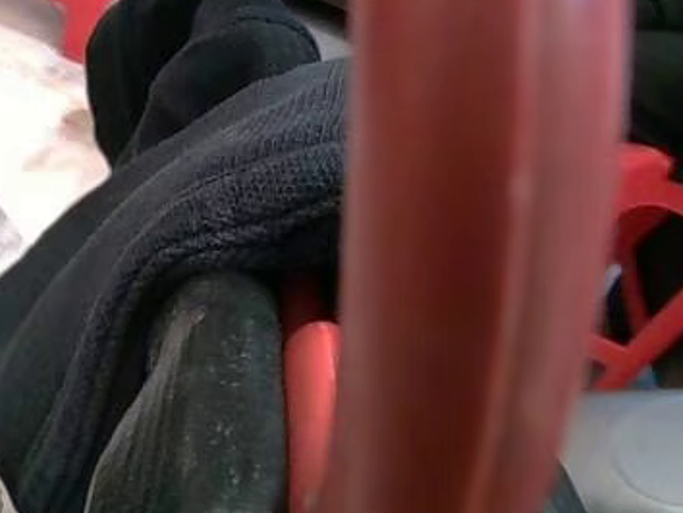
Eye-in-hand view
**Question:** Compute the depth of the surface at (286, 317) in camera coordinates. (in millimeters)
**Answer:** Approximately 78 millimeters.

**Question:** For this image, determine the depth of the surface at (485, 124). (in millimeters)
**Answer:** Approximately 49 millimeters.

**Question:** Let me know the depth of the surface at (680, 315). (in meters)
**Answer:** Approximately 1.143 meters.

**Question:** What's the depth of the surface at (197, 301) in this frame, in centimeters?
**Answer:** Approximately 7.3 centimeters.

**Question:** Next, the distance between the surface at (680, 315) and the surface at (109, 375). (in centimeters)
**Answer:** Approximately 116.7 centimeters.

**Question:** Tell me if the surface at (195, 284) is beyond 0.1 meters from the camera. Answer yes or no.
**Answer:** No.

